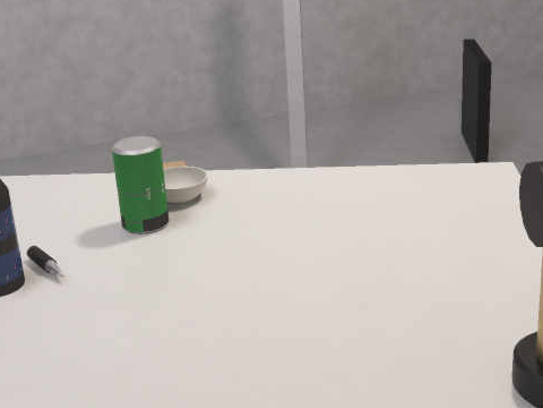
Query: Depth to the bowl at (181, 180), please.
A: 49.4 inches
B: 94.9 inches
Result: A
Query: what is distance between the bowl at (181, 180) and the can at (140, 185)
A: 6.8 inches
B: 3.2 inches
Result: A
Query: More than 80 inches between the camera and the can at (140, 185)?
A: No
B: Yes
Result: A
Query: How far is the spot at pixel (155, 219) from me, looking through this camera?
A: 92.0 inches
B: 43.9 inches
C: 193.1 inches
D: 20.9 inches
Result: B
